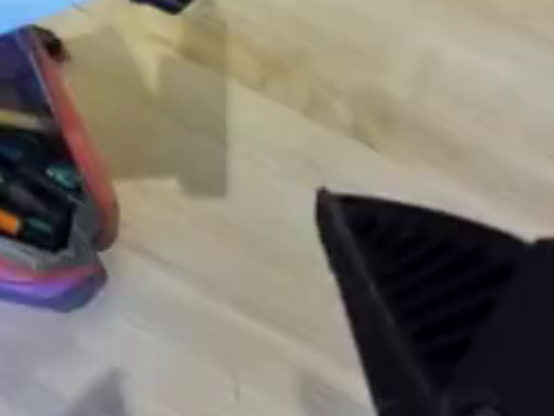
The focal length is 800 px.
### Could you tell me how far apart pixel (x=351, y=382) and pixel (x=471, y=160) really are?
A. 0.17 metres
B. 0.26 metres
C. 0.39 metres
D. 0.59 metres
A

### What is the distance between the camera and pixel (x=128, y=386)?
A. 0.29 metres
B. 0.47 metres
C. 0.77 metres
B

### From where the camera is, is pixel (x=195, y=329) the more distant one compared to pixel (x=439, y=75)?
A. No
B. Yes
A

